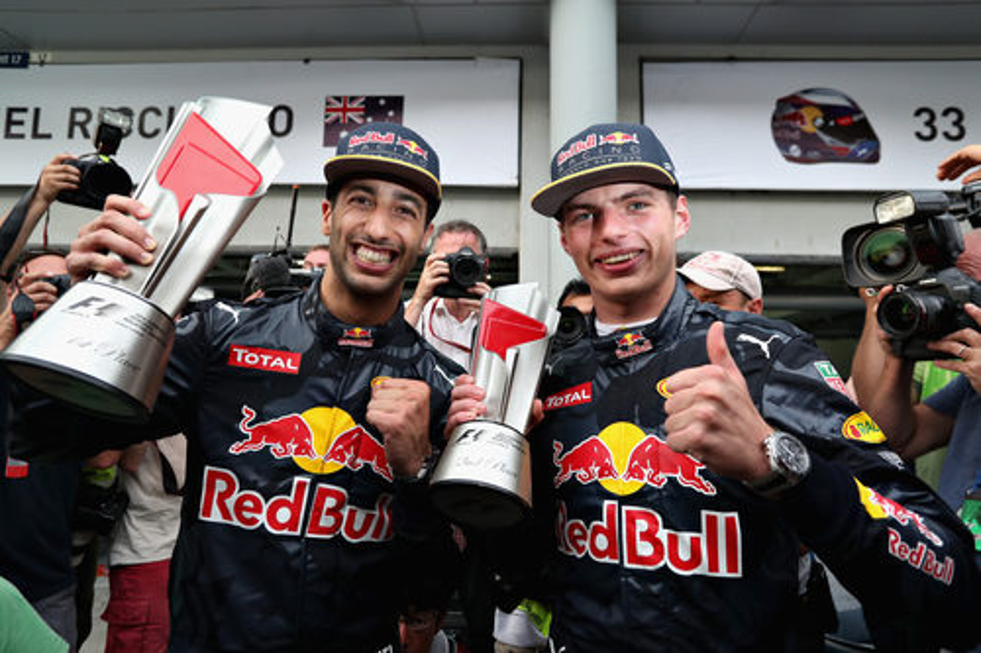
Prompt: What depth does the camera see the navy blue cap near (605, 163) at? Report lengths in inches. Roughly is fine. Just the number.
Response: 43

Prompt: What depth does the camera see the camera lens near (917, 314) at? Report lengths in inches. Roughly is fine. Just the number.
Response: 45

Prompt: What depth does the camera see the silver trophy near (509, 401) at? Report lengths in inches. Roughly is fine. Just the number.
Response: 40

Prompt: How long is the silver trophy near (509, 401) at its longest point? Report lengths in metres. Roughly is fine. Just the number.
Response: 0.30

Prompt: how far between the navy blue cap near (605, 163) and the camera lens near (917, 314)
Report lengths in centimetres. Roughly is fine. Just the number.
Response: 50

